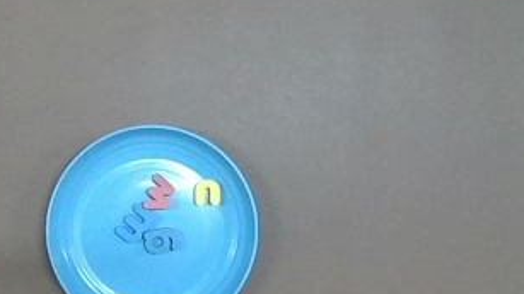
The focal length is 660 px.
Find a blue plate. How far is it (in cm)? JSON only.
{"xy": [152, 209], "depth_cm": 63.2}
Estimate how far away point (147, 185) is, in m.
0.63
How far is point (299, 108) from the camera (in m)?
0.63
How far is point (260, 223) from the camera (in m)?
0.64
